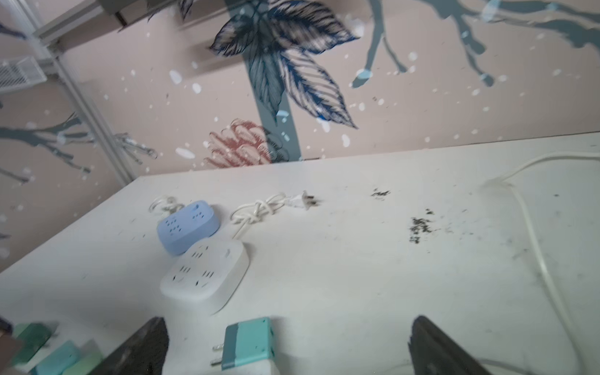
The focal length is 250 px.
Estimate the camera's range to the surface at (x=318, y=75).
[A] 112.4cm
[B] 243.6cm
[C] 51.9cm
[C]
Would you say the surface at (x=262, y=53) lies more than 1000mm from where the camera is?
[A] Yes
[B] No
[B]
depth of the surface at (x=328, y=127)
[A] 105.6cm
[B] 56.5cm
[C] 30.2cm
[B]
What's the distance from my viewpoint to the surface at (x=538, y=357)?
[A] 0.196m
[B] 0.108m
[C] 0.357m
[A]
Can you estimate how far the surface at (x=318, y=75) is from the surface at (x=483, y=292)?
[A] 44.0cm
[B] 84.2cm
[A]
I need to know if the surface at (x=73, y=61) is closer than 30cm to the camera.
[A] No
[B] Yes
[A]
